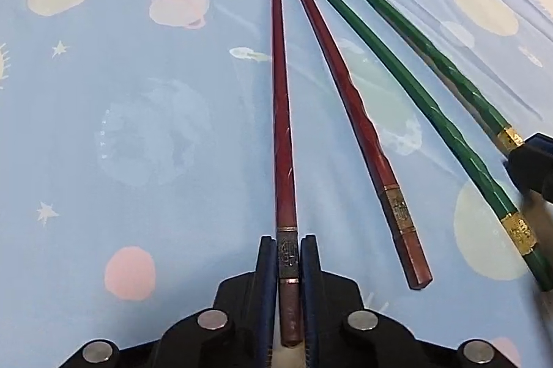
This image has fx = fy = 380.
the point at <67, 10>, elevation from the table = 0.000 m
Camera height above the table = 0.129 m
